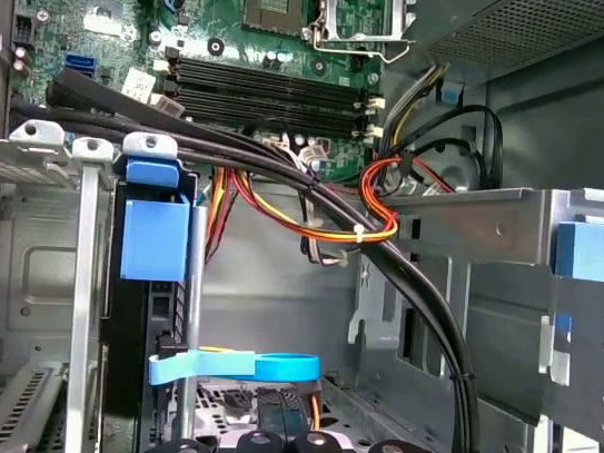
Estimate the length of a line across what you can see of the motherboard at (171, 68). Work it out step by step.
True size ≈ 24.3 cm
Endpoints: (13, 67), (379, 70)
Apparent size = √((379 - 13)² + (70 - 67)²) = 366 px
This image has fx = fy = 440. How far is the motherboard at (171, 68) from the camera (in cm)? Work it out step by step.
Depth = focal length × true size / apparent size = 440 × 24.3 / 366 = 29.2 cm
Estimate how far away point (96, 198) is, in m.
0.14
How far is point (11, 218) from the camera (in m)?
0.27
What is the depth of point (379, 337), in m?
0.28
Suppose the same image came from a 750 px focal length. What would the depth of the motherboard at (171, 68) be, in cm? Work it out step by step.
Depth = focal length × true size / apparent size = 750 × 24.3 / 366 = 49.8 cm
